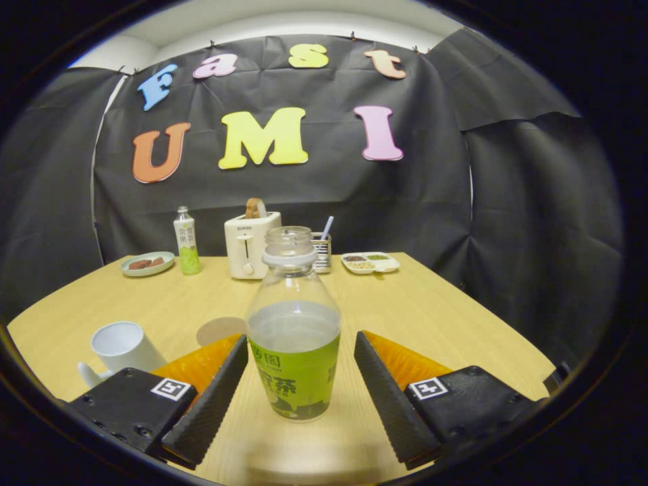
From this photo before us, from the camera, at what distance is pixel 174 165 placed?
674mm

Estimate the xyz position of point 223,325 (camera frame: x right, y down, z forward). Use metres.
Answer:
(-0.165, 0.158, 0.308)

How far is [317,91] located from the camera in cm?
71.5

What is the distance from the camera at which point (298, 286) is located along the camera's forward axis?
0.118 metres

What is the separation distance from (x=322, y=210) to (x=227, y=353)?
0.716m

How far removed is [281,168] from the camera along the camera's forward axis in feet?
2.454

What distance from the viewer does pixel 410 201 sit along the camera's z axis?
2.678 ft

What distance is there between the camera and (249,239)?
477 millimetres

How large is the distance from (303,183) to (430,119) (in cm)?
71.5

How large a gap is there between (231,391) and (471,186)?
42.59 inches

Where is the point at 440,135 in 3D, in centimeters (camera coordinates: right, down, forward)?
(54.4, -55.8, 76.3)

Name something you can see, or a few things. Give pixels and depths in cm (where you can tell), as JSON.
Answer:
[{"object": "pale round coaster", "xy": [218, 329], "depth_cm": 29.4}, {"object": "desk", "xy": [425, 317], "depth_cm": 34.0}, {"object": "bottle", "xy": [294, 323], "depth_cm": 10.7}, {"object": "white cup", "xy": [121, 346]}]

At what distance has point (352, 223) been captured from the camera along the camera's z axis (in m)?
0.809

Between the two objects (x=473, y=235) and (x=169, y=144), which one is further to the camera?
(x=473, y=235)

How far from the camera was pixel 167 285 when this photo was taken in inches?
17.58

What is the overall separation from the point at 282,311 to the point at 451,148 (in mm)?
1046

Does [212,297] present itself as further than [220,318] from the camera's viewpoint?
Yes

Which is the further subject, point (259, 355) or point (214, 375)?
point (259, 355)
